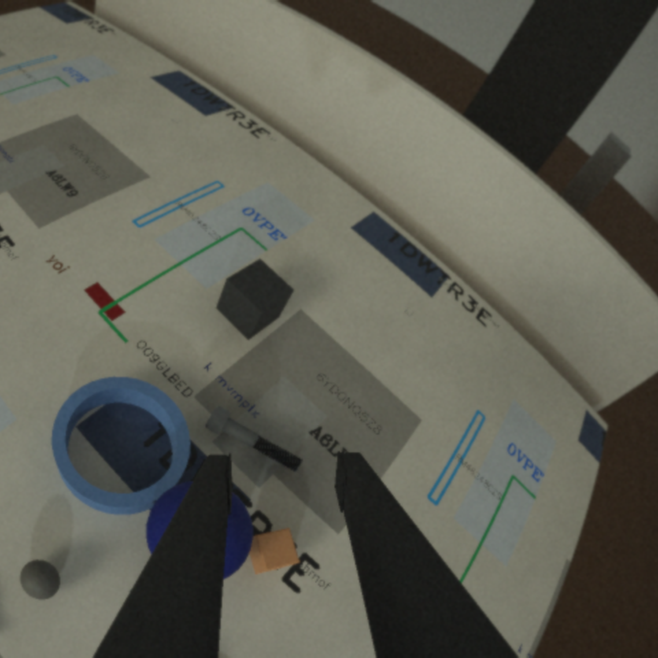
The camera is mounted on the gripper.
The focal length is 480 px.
The distance between the lens and the block at <273, 551> is 289 mm.
In this image, the bolt at <250, 437> sits on the gripper's left.
To bring the jaws onto the block at <273, 551> vertically in the wrist view, the gripper should travel 136 mm down.
Aligning the claw with the ball at <40, 579> in the gripper's frame takes 140 mm left and 121 mm down.
Measured sideways from the fingers, the position of the cube at <254, 298> is 11 mm left.
With the gripper as reference, the roll of tape at <130, 396> sits to the left.
To center on the surface at <206, 403>, the arm must translate left.
In the plane perpendicular to the gripper's axis, the tool must move to align with the surface at <41, 581> by 139 mm left and 122 mm down.
